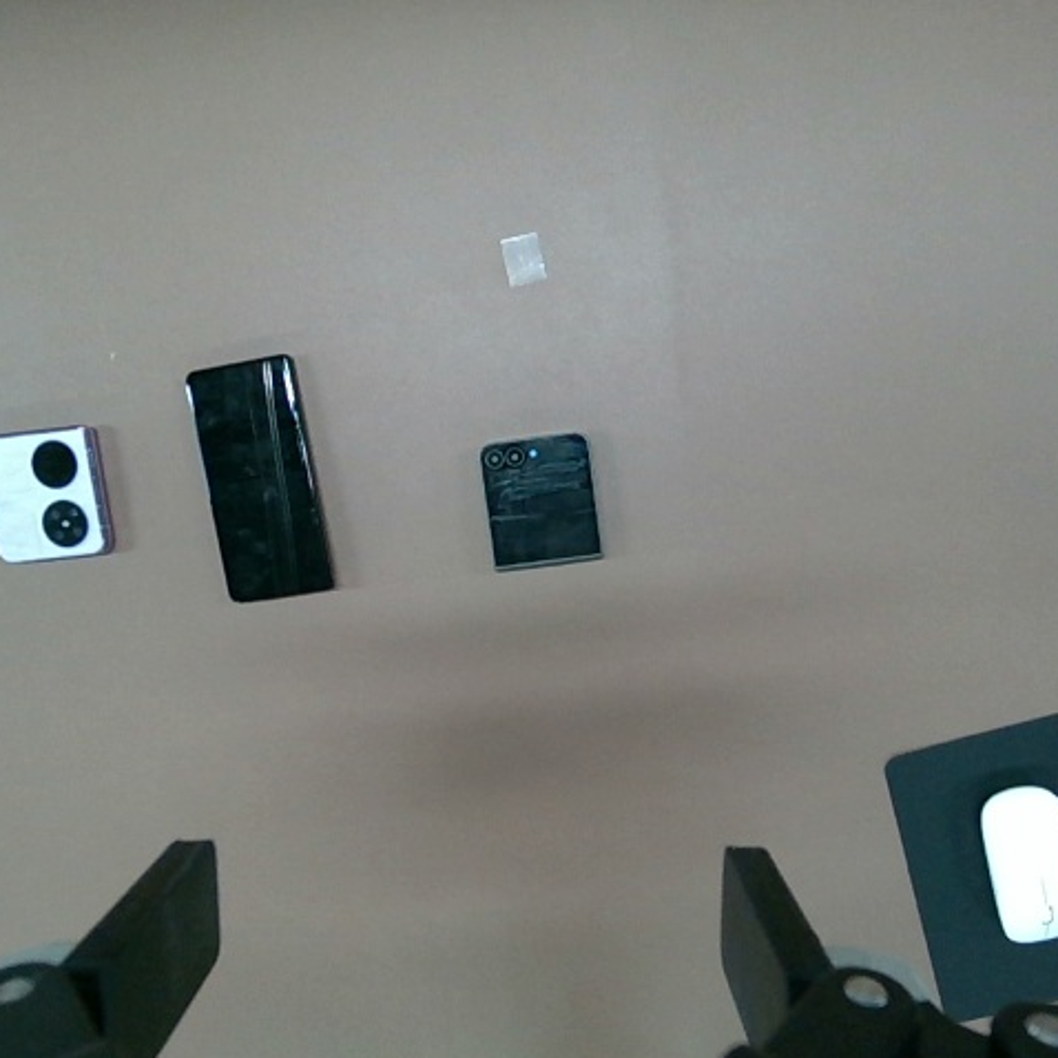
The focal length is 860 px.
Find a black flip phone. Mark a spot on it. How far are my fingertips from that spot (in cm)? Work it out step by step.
Where the fingertips would meet: at (473, 865), depth ≈ 16.4 cm
Black flip phone: at (246, 403), depth ≈ 56.3 cm
Forward = object depth - fingertip depth = 56.3 - 16.4 = 39.9 cm
Right of the fingertips ≈ -17.4 cm
Down from the fingertips ≈ -15.2 cm
Distance = √(forward² + right² + down²) = √(39.9² + (-17.4)² + (-15.2)²) = 46.1 cm
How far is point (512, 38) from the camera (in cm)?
52.7
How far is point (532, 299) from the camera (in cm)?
55.1
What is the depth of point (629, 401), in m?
0.557
